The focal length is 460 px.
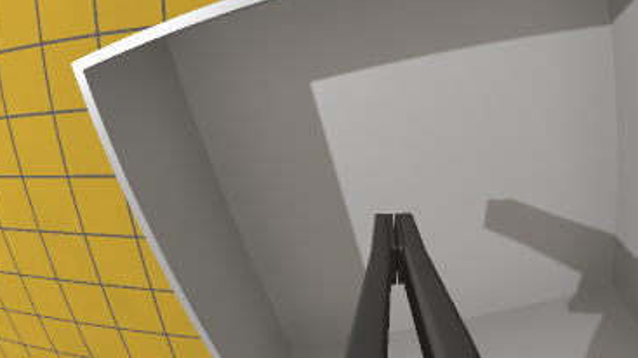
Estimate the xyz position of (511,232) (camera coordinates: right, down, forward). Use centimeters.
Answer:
(9.4, 2.6, 20.8)

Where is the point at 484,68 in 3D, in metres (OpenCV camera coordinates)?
(0.068, -0.046, 0.177)

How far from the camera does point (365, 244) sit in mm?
219

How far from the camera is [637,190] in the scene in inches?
6.64

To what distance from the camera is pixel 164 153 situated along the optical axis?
0.557 feet

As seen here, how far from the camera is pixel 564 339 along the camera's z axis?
0.638 feet

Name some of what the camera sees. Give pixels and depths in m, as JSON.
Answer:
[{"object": "bin", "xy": [438, 122], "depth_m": 0.190}]

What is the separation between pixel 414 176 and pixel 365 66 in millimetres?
54

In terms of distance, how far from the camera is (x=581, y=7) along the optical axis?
160 millimetres

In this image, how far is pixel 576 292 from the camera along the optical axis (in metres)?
0.219

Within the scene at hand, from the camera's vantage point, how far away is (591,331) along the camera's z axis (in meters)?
0.192

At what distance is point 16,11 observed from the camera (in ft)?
0.621
